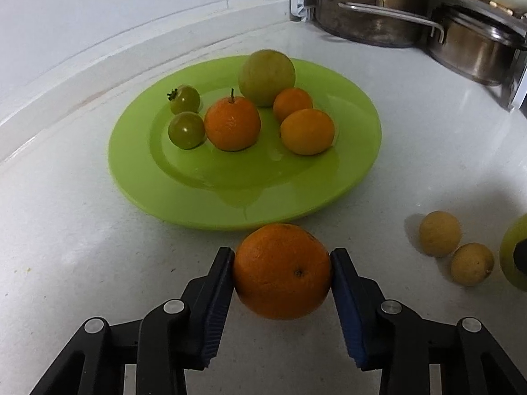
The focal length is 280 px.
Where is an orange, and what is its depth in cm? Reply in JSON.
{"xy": [281, 269], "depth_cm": 9.8}
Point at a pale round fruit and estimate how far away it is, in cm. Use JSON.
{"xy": [439, 231], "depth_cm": 13.8}
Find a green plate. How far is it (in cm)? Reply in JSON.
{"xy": [203, 186], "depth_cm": 17.7}
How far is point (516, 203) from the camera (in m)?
0.18
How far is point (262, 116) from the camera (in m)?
0.23
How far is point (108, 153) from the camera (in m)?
0.18
